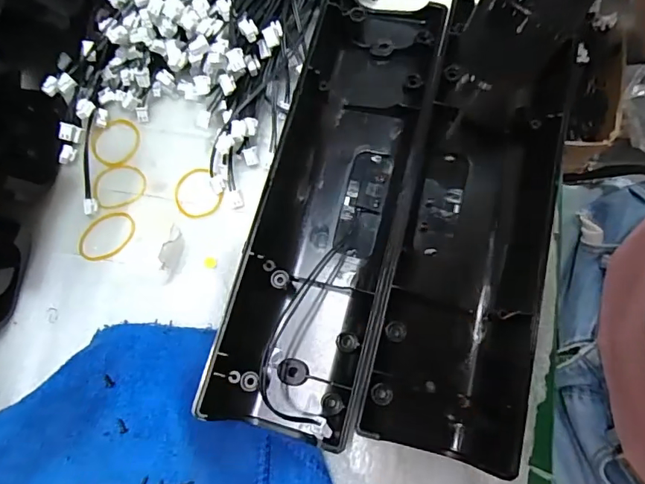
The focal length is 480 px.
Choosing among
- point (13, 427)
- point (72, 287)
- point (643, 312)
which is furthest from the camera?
point (643, 312)

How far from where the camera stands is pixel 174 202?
0.914 ft

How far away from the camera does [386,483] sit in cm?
22.5

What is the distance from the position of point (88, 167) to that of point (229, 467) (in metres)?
0.190

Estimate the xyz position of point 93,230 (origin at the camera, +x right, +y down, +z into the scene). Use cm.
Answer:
(-13.1, -0.7, 27.5)

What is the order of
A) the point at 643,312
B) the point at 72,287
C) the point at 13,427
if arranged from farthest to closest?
the point at 643,312, the point at 72,287, the point at 13,427

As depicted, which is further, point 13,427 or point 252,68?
point 252,68

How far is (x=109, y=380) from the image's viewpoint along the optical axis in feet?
0.792

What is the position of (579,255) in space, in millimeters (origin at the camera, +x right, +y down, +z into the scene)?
(215, 11, 401)

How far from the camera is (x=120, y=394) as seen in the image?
241 millimetres

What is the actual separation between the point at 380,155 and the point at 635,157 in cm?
100.8

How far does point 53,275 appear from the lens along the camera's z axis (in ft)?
0.888

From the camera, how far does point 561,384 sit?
370mm

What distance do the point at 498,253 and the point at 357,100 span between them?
0.116 m

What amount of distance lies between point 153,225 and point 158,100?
8.0cm

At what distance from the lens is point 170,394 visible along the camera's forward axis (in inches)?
9.52

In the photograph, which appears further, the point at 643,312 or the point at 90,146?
the point at 643,312

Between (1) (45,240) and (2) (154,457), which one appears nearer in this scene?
(2) (154,457)

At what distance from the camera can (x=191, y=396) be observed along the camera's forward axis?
0.794ft

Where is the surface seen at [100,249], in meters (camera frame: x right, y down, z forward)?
(-0.125, 0.004, 0.271)

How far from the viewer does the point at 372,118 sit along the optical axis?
27.4 centimetres

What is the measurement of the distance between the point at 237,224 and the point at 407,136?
0.107 m
